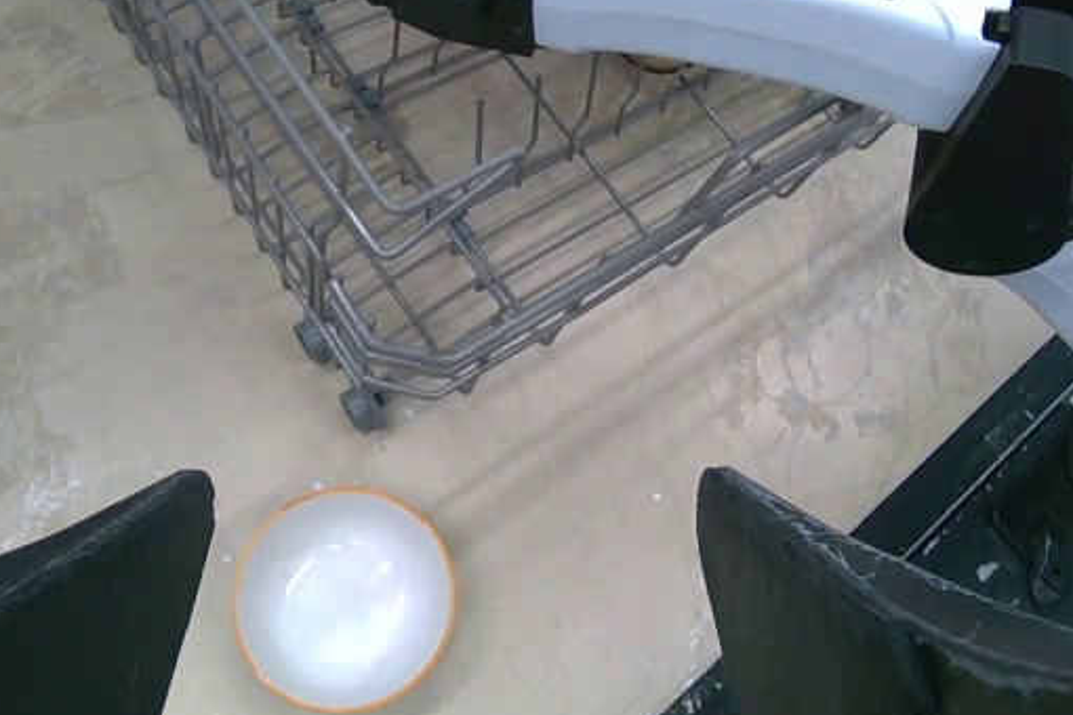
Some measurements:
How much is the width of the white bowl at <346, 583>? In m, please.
0.113 m.

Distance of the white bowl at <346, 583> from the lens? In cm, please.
45.7 cm.

